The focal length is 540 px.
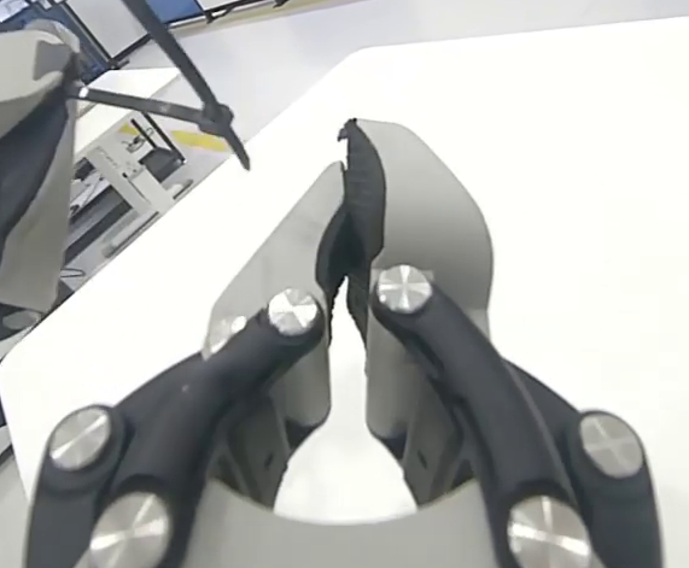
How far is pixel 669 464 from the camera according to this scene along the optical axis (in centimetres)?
23.2

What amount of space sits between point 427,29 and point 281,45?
115.2 cm

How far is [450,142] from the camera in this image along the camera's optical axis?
0.439m

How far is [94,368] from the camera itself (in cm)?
50.4

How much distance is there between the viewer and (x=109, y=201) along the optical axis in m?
2.238

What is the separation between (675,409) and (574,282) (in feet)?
0.277

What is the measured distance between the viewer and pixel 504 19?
1.901 metres

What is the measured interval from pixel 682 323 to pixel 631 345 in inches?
1.02

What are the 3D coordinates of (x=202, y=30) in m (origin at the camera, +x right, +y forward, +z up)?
(-1.196, 4.228, 2.127)

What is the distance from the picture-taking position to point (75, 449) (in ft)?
0.252

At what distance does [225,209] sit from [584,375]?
1.314 ft

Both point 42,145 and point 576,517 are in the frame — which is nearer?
point 576,517

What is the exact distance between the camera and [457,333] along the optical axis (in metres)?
0.082

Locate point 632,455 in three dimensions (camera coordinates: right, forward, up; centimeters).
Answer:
(3.6, 7.1, -2.0)

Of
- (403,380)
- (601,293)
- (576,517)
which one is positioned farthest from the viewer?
(601,293)

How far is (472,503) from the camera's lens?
6.9 cm

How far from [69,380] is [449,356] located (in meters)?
0.504

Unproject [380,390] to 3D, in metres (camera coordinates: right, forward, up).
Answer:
(0.007, 0.098, -0.017)

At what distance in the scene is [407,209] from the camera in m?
0.101

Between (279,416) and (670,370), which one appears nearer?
(279,416)

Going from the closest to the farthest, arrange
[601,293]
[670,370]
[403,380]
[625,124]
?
[403,380]
[670,370]
[601,293]
[625,124]

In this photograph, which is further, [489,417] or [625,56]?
[625,56]
